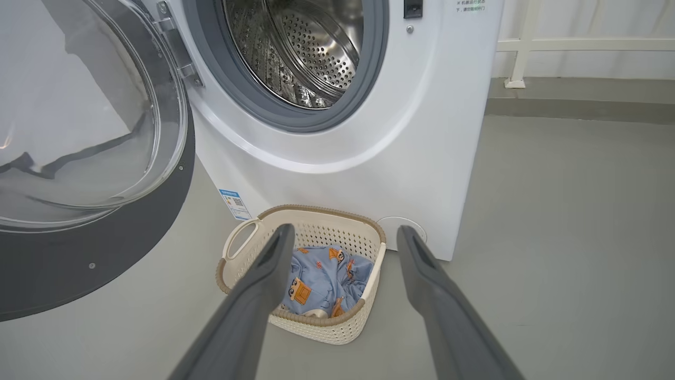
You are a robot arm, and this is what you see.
* **point (427, 173) or point (196, 216) nearer camera:** point (427, 173)
* **point (266, 58) depth estimate (centimeters):** 53.3
* **point (508, 89) depth value (centimeters):** 94.5
* **point (429, 151) depth value (centimeters):** 38.2
* **far object point (499, 152) vs point (171, 254):** point (499, 152)
